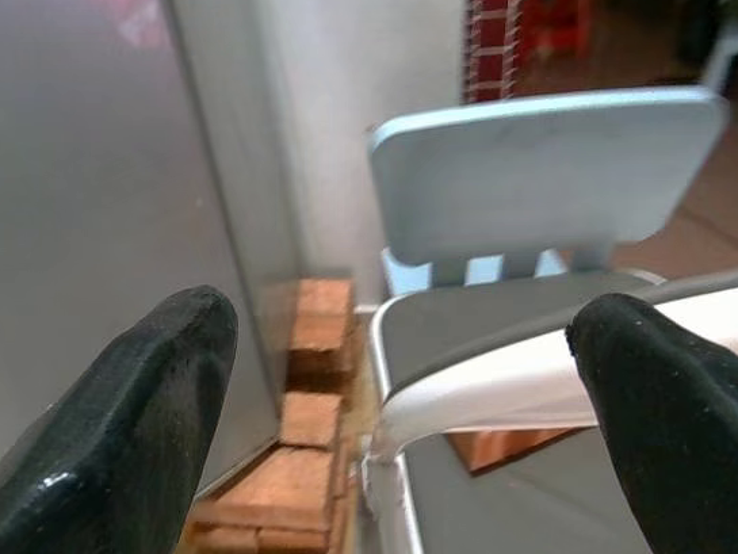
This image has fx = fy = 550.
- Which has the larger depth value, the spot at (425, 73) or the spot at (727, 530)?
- the spot at (425, 73)
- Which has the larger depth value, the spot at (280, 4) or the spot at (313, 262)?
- the spot at (313, 262)
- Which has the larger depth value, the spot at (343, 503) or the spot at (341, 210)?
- the spot at (341, 210)
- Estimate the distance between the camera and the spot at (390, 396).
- 237 millimeters
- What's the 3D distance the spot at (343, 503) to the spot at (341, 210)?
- 498 millimeters
